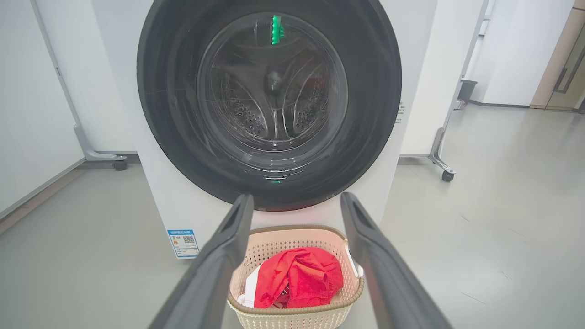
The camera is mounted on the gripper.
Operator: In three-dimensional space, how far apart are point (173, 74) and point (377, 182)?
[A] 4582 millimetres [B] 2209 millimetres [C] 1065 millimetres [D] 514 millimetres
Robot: D
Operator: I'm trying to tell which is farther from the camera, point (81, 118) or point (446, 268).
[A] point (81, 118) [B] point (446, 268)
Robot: A
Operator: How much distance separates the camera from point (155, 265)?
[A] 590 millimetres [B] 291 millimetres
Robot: A
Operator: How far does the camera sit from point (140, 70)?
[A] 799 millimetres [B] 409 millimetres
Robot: B
